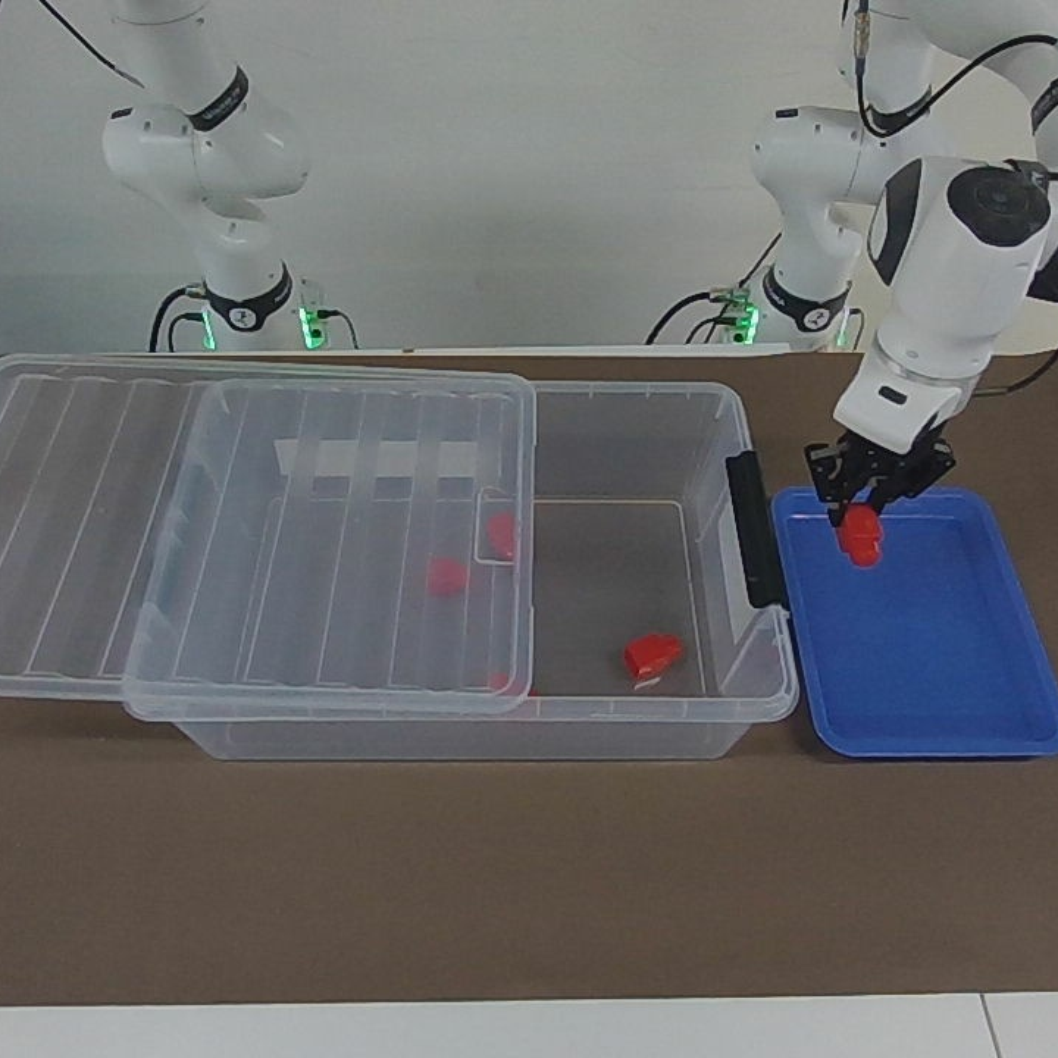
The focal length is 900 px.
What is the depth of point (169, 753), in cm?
90.5
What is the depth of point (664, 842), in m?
0.866
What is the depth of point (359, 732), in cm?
92.1
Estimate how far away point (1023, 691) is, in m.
0.956
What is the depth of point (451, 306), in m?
1.966
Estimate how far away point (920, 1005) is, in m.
0.785
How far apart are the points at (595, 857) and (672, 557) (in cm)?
35.7
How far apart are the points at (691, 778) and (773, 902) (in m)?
0.135
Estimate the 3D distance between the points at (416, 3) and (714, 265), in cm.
79.1
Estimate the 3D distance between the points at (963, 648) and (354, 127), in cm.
132.7
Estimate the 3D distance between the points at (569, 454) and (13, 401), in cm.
62.3
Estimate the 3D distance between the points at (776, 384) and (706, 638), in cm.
41.6
